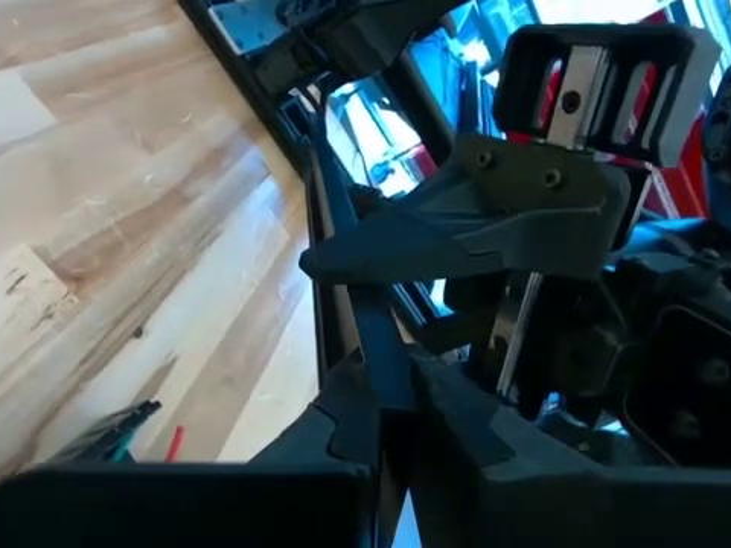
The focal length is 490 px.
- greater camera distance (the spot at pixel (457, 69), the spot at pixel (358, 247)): The spot at pixel (457, 69)
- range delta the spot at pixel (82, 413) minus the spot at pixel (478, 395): 173 mm
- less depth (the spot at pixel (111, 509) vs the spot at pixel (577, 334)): The spot at pixel (111, 509)
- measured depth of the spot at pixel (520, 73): 173 mm
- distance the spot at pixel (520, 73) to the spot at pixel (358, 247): 91 mm
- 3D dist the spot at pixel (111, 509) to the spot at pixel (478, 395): 57 mm
